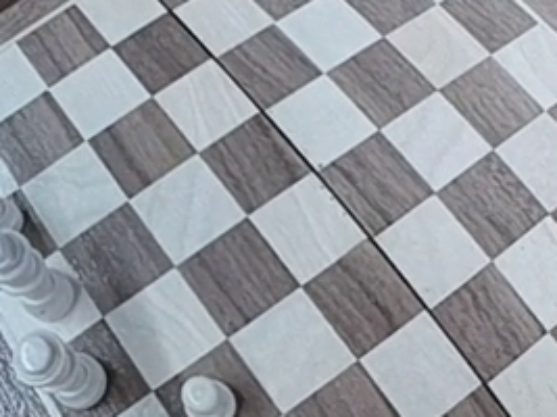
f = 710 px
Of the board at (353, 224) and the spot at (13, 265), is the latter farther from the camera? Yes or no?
no
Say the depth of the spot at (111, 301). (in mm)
The camera is 231 mm from the spot at (111, 301).
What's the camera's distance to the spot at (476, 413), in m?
About 0.214 m.
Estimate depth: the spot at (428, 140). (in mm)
It's 252 mm away.
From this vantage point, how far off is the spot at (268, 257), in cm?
Around 23.5 cm.
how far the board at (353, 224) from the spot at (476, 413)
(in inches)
Estimated: 2.9 in.
